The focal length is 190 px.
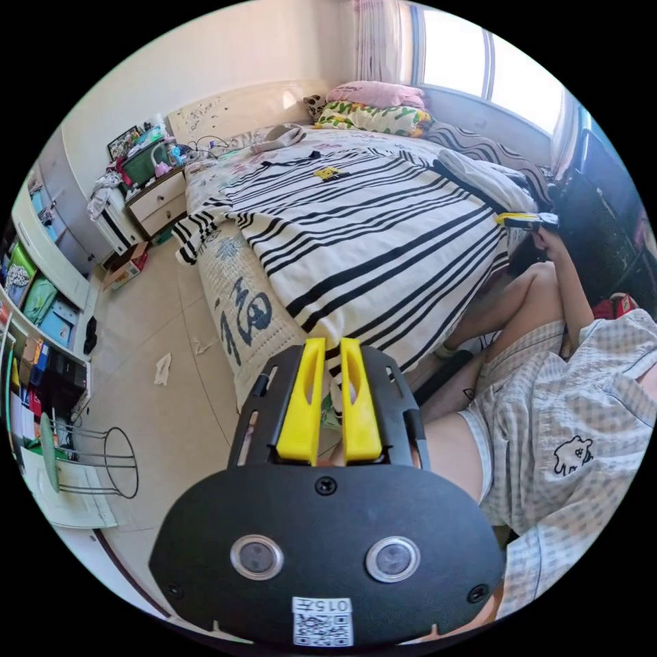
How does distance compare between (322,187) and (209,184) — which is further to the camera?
(209,184)

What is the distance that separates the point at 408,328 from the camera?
22.4 centimetres

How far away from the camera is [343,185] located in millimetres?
351

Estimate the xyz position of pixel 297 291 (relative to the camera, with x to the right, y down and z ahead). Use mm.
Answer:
(-36, -45, 199)

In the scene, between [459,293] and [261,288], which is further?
[459,293]

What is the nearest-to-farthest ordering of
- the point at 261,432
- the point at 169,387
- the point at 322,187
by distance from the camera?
the point at 261,432, the point at 322,187, the point at 169,387

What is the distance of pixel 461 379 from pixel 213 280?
2.218 ft

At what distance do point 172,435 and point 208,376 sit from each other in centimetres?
32.2

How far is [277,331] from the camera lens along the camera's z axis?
199mm

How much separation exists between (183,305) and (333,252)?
101.2 cm

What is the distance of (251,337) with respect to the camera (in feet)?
0.676

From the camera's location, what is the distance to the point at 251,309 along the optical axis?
0.698 ft

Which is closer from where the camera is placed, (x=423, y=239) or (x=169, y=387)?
(x=423, y=239)

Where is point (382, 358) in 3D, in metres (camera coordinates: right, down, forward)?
(0.027, 0.013, 0.101)

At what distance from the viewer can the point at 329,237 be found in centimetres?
23.9

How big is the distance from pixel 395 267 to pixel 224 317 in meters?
0.234

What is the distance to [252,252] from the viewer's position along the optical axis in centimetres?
25.1

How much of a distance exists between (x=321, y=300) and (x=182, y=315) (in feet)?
3.236

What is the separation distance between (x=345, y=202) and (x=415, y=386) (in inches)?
22.99

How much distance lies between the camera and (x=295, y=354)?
4.07 inches

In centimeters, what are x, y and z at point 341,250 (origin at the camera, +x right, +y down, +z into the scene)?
(1.3, -10.4, 22.4)

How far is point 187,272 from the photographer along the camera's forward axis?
0.945 meters

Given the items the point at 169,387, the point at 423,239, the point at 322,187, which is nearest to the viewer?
the point at 423,239
